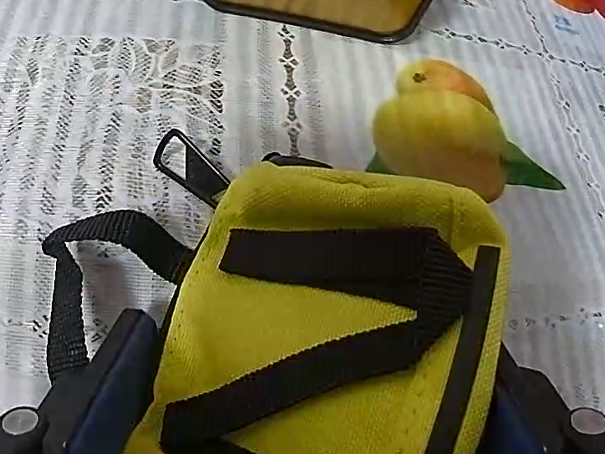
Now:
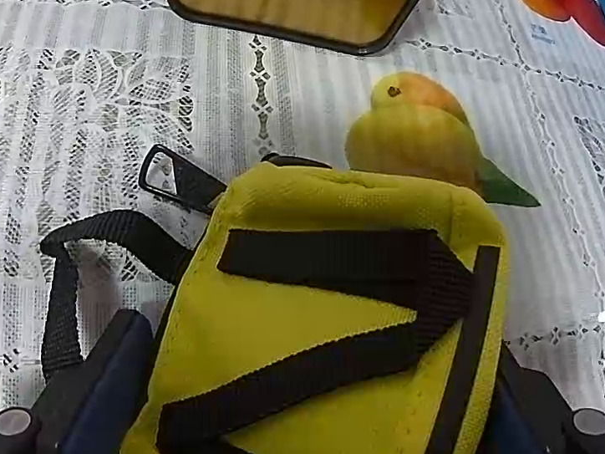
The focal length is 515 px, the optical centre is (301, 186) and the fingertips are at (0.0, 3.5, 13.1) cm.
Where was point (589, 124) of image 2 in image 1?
out of view
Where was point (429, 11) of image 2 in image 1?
[453, 2]
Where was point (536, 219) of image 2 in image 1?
[562, 202]
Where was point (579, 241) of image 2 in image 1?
out of view
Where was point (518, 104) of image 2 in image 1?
[543, 91]
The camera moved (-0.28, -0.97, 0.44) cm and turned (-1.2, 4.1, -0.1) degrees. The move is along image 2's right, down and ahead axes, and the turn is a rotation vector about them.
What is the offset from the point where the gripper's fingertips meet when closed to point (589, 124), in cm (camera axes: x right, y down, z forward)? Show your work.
In image 1: out of view, so can't triangulate
Estimated depth ≈ 21.4 cm
Right of the camera ≈ 13.5 cm
Down from the camera ≈ -2.9 cm
From the fingertips = (right, down, depth) − fingertips = (13.5, -2.9, 21.4) − (0.0, 3.5, 13.1) = (13.5, -6.4, 8.3) cm
Between the fingers? no
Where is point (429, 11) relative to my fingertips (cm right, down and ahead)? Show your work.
In image 1: (453, 2)
Lens distortion: too large to triangulate
Estimated depth ≈ 21.1 cm
Right of the camera ≈ 5.6 cm
Down from the camera ≈ -7.7 cm
From the fingertips = (right, down, depth) − fingertips = (5.6, -7.7, 21.1) − (0.0, 3.5, 13.1) = (5.6, -11.2, 8.0) cm
Between the fingers? no
